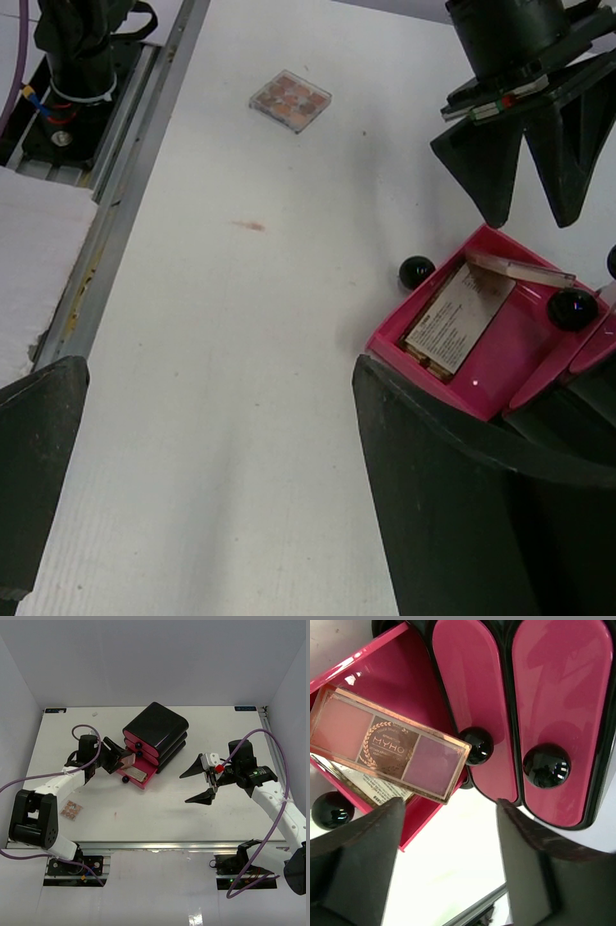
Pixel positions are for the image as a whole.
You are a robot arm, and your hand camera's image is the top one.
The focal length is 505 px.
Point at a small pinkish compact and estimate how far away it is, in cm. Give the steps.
Location: (289, 101)
Edge pixels: (264, 86), (317, 115)
Apparent size = sqrt((317 - 264)^2 + (115 - 86)^2) = 60 px
Physical size ≈ 7.0 cm
Depth = focal length * physical size / apparent size = 505 * 7.0 / 60 = 58.9 cm
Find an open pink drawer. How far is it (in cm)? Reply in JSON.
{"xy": [444, 388], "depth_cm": 36.6}
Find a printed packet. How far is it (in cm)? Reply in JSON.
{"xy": [456, 319], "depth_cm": 41.4}
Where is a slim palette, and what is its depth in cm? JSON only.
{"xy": [523, 269], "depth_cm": 40.0}
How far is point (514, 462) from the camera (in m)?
0.075
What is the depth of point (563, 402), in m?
0.275
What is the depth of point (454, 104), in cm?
33.8
